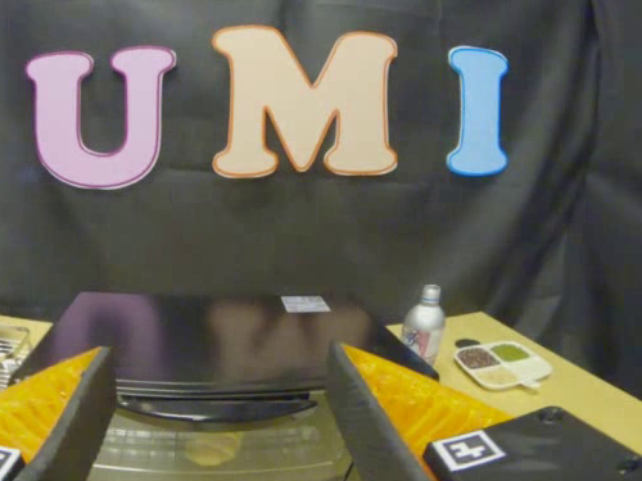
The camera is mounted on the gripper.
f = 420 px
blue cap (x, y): Not visible.
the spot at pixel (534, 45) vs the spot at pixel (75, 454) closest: The spot at pixel (75, 454).
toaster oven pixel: (213, 359)
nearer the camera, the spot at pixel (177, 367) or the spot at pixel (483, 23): The spot at pixel (177, 367).
